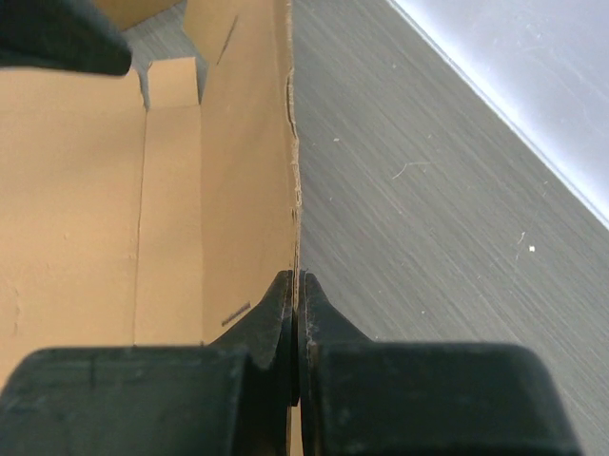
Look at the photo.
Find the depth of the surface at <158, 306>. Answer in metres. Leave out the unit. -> 0.352
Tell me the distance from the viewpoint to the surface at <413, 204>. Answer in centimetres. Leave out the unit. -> 42.7
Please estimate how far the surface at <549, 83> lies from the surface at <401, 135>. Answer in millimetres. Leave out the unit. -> 185
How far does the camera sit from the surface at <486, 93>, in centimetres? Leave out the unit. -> 49.6
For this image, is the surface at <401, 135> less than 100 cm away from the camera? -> yes
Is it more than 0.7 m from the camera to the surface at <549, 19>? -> no
